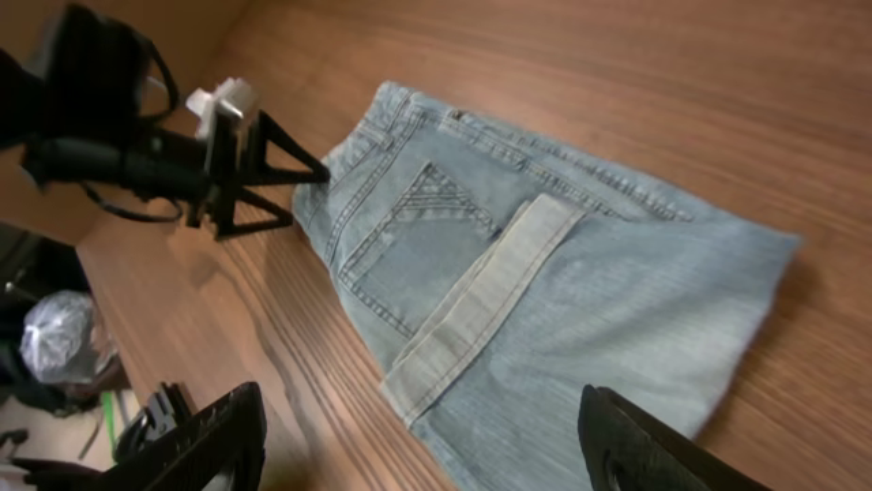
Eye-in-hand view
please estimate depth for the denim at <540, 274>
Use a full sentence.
The denim at <540, 274> is at a depth of 31.4 centimetres.
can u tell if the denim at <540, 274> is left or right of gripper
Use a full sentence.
With the gripper as reference, the denim at <540, 274> sits to the right.
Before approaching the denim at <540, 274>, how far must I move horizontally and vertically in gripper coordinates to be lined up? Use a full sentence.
The sideways and vertical offset from the gripper's axis to the denim at <540, 274> is 7.6 centimetres to the right and 7.9 centimetres down.
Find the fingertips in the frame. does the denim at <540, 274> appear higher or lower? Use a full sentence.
In the frame, the denim at <540, 274> appears higher than the fingertips.
